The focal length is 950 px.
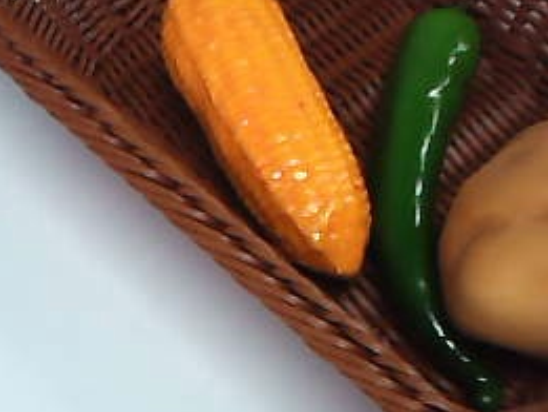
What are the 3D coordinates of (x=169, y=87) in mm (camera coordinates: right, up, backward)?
(-44, 50, -406)

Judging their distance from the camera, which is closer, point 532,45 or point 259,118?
point 259,118

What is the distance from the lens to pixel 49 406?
0.339 m

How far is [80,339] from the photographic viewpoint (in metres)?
0.356

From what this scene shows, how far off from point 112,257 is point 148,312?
1.21 inches

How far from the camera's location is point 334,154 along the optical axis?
0.318 m

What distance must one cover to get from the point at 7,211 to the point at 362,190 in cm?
16.0

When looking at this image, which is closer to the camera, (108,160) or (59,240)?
(108,160)

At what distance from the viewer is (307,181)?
12.25 inches

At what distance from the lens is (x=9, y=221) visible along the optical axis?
392 mm

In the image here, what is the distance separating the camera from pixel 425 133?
34.2cm

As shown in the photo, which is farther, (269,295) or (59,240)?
(59,240)

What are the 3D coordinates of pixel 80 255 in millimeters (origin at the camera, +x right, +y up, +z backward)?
(-78, -20, -379)

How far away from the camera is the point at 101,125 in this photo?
31.9cm

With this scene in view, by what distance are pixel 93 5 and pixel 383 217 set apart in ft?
0.532

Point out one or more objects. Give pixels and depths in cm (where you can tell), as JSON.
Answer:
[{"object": "dark green cucumber", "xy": [423, 167], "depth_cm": 33.7}, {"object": "orange-yellow corn", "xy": [267, 116], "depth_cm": 32.2}, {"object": "basket", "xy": [70, 62]}]

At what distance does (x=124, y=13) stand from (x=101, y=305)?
0.133m

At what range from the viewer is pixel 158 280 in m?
0.370
